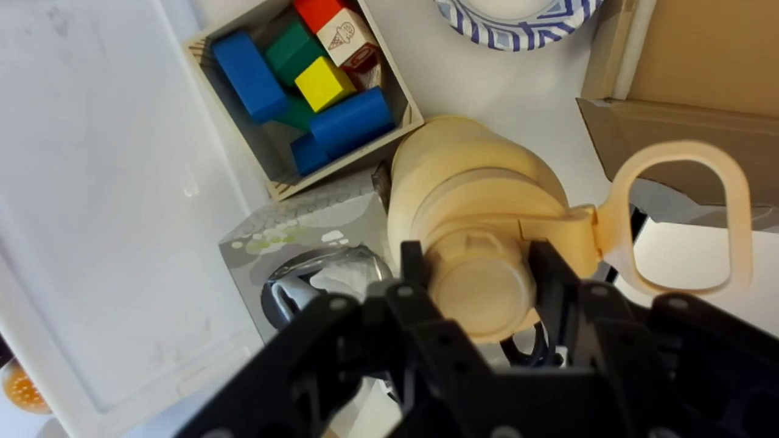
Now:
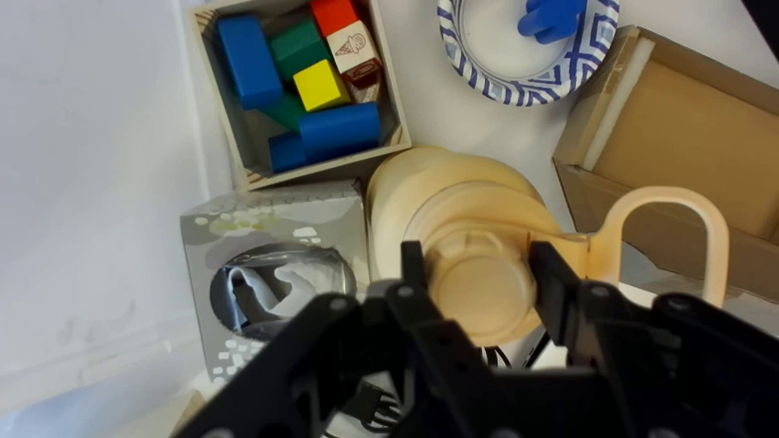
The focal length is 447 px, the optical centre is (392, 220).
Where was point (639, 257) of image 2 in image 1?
[677, 196]
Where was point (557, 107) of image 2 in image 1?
[576, 37]
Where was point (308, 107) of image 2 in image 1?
[315, 108]
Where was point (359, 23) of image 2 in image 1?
[344, 11]
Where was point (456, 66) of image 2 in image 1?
[454, 25]
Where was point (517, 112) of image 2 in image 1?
[532, 54]
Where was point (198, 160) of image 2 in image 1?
[231, 179]
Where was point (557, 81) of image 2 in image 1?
[569, 12]
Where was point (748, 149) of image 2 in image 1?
out of view
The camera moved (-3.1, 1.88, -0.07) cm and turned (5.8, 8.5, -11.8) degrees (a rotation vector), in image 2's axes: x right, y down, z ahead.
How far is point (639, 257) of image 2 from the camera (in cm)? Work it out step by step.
In image 1: (677, 196)
Lens distortion: small
With the camera's turn undone = (677, 196) rotated by (-5.8, -8.5, 11.8) degrees = (587, 289)
Parallax in x = 587 − 639 = -52 px
Pixels from centre = 587 − 392 = 195 px
Depth = (focal length × move right − pixels from centre × move ahead) / parallax = (447 × (-3.1) − 195 × (-0.07)) / (-52) = (-1385.7 − (-13.65)) / (-52) = -1372.05 / (-52) = 26.4 cm
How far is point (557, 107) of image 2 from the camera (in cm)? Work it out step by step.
In image 1: (576, 37)
Lens distortion: small
With the camera's turn undone = (576, 37) rotated by (-5.8, -8.5, 11.8) degrees = (524, 127)
Parallax in x = 524 − 557 = -33 px
Pixels from centre = 524 − 392 = 132 px
Depth = (focal length × move right − pixels from centre × move ahead) / parallax = (447 × (-3.1) − 132 × (-0.07)) / (-33) = (-1385.7 − (-9.24)) / (-33) = -1376.46 / (-33) = 41.7 cm
